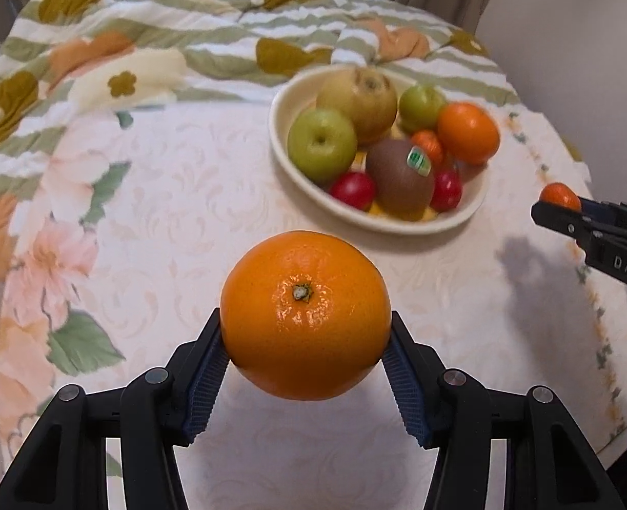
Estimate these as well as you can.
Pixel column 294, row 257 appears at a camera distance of 95 mm.
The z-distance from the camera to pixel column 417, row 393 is 77 mm.
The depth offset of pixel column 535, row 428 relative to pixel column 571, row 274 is -203 mm.
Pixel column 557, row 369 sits 210 mm from the camera.
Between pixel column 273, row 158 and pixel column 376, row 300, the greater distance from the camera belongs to pixel column 273, row 158.
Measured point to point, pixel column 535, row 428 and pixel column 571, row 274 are 304 mm apart.
